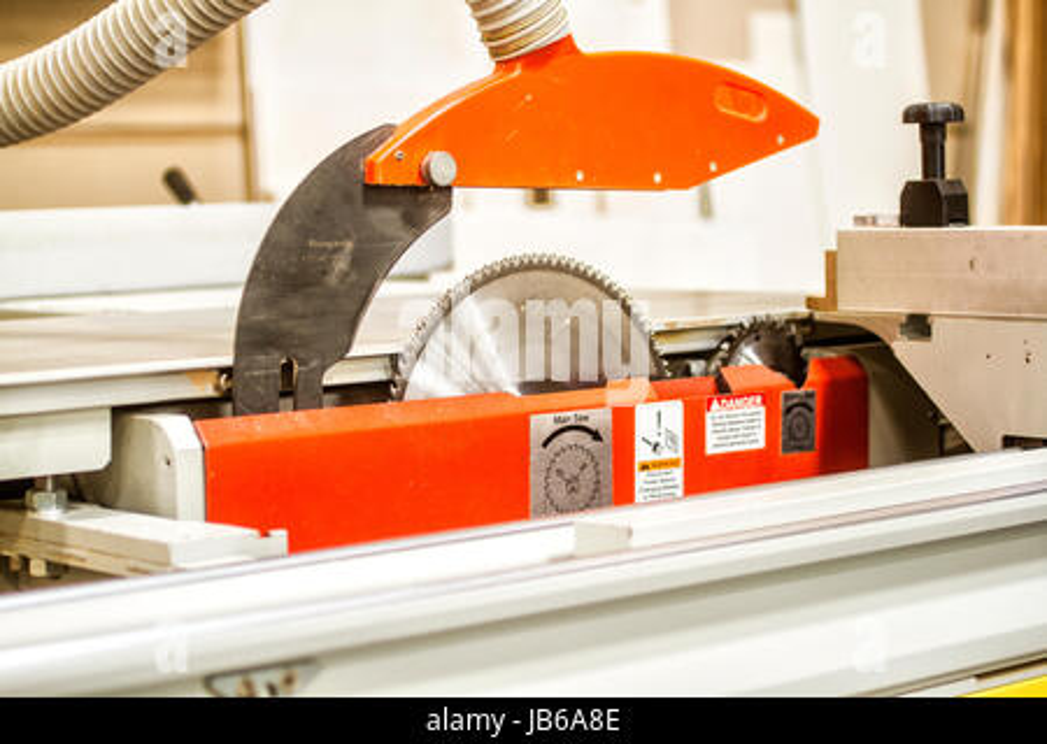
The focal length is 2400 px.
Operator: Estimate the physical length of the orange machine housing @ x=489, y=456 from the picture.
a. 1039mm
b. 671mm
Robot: b.
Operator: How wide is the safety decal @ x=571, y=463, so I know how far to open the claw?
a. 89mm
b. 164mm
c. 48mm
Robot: a.
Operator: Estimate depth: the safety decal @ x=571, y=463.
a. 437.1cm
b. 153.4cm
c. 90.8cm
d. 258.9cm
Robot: d.
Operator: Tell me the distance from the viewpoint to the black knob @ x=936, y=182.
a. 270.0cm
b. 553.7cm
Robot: a.
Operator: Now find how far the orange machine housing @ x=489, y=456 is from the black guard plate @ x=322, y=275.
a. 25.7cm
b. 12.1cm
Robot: a.
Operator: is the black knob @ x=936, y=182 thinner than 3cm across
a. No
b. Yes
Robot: a.
